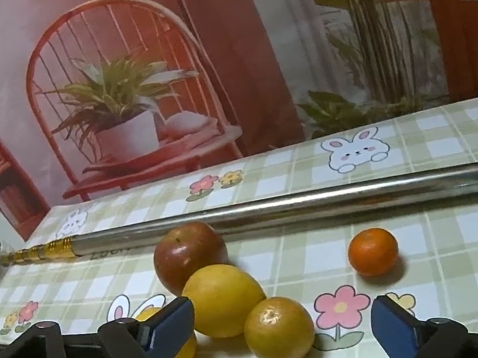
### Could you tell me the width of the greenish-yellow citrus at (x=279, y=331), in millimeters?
46

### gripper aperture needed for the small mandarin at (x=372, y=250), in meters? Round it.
0.04

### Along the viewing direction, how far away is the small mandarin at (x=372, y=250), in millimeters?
257

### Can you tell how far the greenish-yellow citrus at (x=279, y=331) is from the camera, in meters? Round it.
0.22

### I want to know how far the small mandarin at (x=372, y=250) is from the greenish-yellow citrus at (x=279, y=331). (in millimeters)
88

